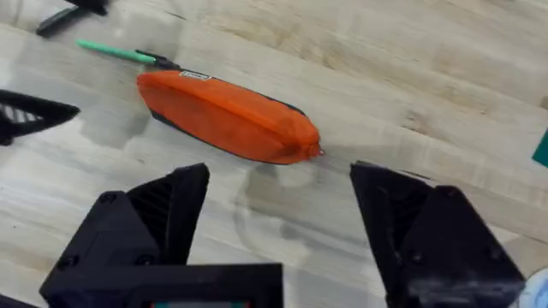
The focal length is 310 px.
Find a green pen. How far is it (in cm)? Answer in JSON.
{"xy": [138, 56], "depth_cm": 43.3}
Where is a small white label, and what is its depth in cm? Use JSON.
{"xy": [187, 74], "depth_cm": 38.9}
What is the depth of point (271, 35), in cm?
44.4
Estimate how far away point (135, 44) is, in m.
0.44
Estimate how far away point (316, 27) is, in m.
0.45
